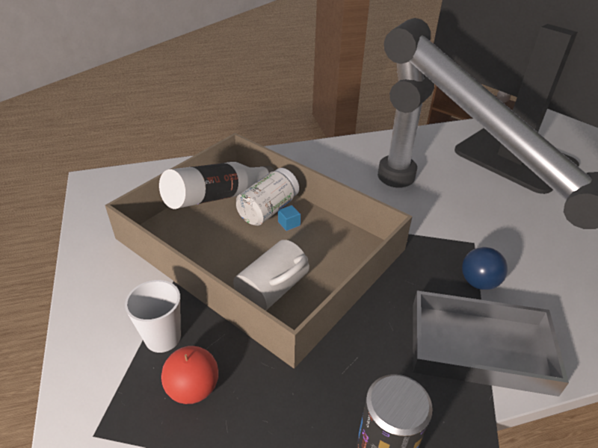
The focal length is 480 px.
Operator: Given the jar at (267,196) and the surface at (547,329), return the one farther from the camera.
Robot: Of the jar at (267,196) and the surface at (547,329), the more distant from the viewpoint is the jar at (267,196).
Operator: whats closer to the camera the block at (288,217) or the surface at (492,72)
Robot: Between the block at (288,217) and the surface at (492,72), the lens is nearest to the block at (288,217).
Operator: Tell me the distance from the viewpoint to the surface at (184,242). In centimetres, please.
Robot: The estimated depth of the surface at (184,242) from the camera is 82.8 cm.
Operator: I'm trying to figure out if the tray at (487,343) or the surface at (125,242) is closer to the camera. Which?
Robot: Of the tray at (487,343) and the surface at (125,242), the shallower in depth is the tray at (487,343).
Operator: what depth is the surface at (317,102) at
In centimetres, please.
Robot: The surface at (317,102) has a depth from the camera of 281.1 cm.
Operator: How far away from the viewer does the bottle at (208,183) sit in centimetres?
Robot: The estimated depth of the bottle at (208,183) from the camera is 75.1 cm.
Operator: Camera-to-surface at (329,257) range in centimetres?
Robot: The depth of the surface at (329,257) is 80.6 cm.
